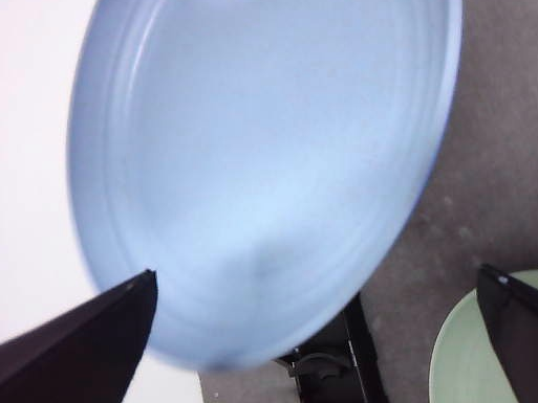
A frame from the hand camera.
Compute the x-y correction (gripper frame, no approach) needed to point the gripper at the rack @ 326,396. Measure in mm.
Answer:
Right: 8 mm / down: 280 mm
Where does the green plate @ 463,385 sit laterally compared with the fingertips? Measure in mm.
Answer:
Right: 104 mm
